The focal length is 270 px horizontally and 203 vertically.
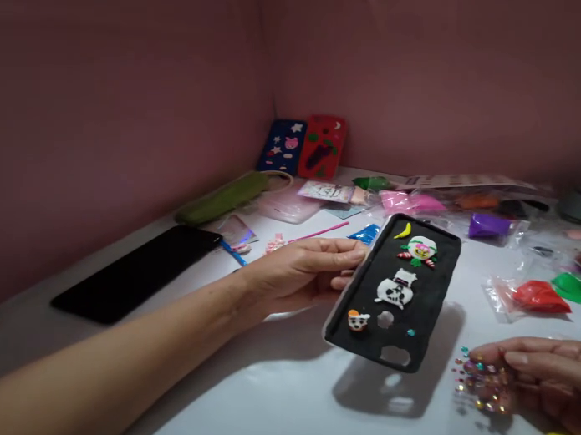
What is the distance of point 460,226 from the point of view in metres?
0.36

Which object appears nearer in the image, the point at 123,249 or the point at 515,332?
the point at 515,332

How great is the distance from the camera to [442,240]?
0.22 metres

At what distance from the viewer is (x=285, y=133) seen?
1.913ft

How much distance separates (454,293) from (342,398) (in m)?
0.17

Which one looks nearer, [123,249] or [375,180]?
[123,249]

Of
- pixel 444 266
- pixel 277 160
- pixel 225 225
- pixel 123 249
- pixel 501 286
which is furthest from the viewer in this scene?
pixel 277 160

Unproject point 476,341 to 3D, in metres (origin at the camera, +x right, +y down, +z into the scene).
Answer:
(0.171, 0.155, 0.207)

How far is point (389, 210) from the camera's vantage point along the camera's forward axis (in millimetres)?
400

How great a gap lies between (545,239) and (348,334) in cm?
36.7

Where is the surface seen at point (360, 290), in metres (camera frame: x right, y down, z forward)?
(0.053, 0.075, 0.193)

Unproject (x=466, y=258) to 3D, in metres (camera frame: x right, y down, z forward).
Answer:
(0.233, 0.071, 0.308)

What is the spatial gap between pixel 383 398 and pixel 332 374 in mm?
45

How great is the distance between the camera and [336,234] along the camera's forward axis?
37.0 centimetres

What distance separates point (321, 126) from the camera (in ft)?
1.75

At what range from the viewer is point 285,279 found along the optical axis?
202mm

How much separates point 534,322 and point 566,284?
0.09 m

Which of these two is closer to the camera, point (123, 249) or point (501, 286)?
point (501, 286)

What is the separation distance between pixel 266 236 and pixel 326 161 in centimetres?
25.7

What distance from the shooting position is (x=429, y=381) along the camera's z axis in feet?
0.61

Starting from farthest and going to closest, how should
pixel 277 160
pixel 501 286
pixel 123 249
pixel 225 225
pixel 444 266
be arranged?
pixel 277 160
pixel 225 225
pixel 123 249
pixel 501 286
pixel 444 266

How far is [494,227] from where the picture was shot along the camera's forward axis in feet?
1.06

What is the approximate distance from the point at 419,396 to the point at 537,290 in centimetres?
19.3
